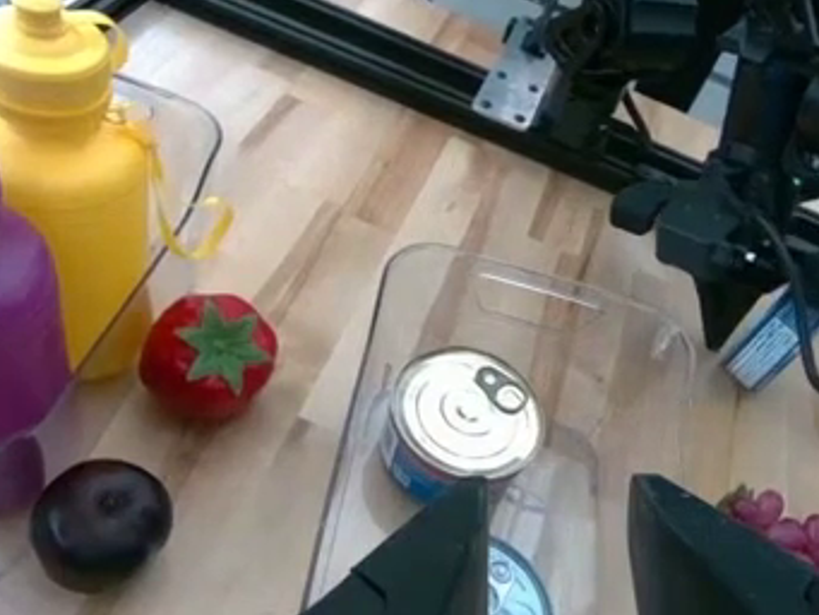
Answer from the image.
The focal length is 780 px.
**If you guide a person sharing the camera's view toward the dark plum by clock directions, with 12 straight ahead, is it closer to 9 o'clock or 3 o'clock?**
9 o'clock

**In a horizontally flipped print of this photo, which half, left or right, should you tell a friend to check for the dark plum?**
right

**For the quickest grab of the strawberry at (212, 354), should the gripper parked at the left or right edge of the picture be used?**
left

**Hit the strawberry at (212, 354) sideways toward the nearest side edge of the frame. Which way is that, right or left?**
left

